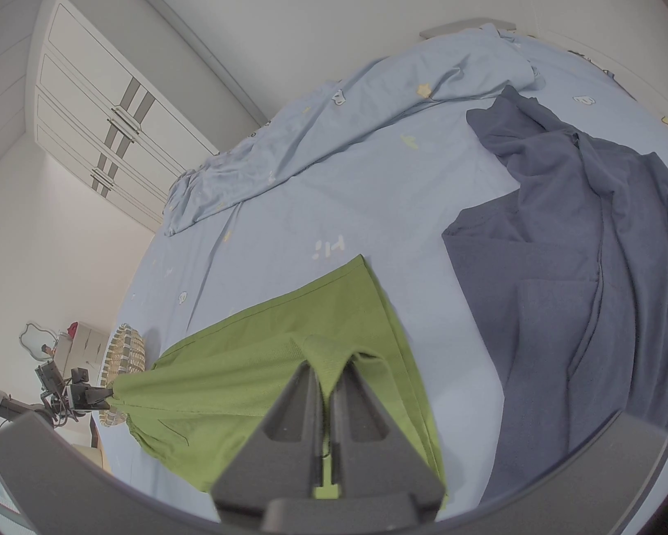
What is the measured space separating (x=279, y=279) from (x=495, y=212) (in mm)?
292

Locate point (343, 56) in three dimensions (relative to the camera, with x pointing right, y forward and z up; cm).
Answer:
(7.6, 89.4, 121.3)

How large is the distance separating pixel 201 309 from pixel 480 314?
17.74 inches

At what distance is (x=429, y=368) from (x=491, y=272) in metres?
0.102

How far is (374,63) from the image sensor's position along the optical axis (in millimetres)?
407

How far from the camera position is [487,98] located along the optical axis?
0.274 metres

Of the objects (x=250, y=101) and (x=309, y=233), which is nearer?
(x=309, y=233)

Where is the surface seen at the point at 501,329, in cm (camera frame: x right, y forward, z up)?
(14.0, 15.0, -5.4)

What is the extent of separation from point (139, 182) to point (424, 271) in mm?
1951

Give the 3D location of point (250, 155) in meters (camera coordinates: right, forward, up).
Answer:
(-0.236, 0.524, 0.314)

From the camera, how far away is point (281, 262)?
32.9cm

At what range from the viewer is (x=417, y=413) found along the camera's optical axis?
154 millimetres

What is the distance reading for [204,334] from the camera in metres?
0.332

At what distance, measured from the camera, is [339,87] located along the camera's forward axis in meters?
0.414

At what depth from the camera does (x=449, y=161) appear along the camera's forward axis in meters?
0.262

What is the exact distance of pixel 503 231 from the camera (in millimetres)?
177

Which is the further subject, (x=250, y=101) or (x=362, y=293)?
(x=250, y=101)

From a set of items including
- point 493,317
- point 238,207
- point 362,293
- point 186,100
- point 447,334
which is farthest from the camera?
point 186,100

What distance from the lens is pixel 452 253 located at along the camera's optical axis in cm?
20.0

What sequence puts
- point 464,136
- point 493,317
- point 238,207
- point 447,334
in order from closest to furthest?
point 493,317 → point 447,334 → point 464,136 → point 238,207

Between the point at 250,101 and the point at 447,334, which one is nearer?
the point at 447,334

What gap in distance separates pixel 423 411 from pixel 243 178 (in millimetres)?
603
